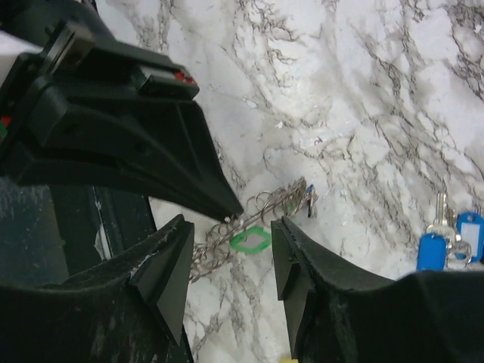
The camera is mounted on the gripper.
[request] Is the gripper's horizontal pixel coordinate smaller or larger than the small blue key @ column 432, row 246's, when x is measured from the right edge of the camera image?
[a] smaller
[b] larger
[reply] b
[request] If the image were flipped so that left becomes right, which side of the small blue key @ column 432, row 246 would the green-tagged key @ column 254, row 240 be on, right or left?
[a] left
[b] right
[reply] b
